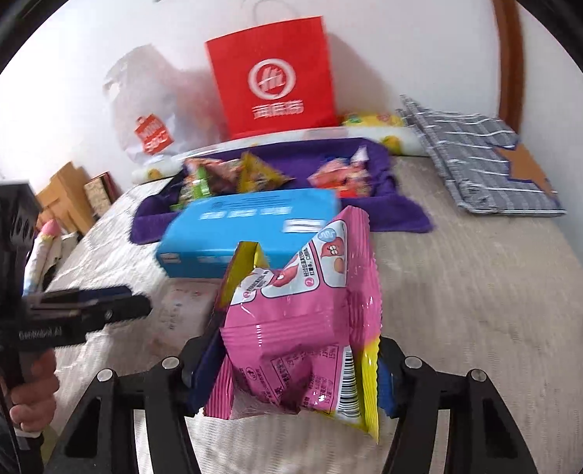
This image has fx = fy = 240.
<question>camera to the spot at (361, 234) longer than camera to the spot at (405, 266)? Return a boolean.</question>
<answer>false</answer>
<question>Where along the depth axis is the striped bed cover near (470, 295), counting from the camera?</question>
<answer>0.164 metres</answer>
<question>From where this photo was taken, how far away is the spot at (156, 181)?</question>
<answer>0.483 metres</answer>
<question>Let me know the depth of the spot at (405, 216).</question>
<answer>0.235 metres</answer>
<question>is the spot at (468, 182) nearer to camera compared to the spot at (473, 324)
Return a boolean.</question>
<answer>false</answer>
<question>Quick one: depth of the spot at (161, 127)?</question>
<answer>0.425 metres</answer>
<question>Measure the straight-line distance from the striped bed cover near (470, 295) to the spot at (361, 234).</question>
<answer>0.156 metres</answer>
<question>Distance between the spot at (468, 182) and the spot at (405, 266) please</question>
<answer>0.162 metres</answer>
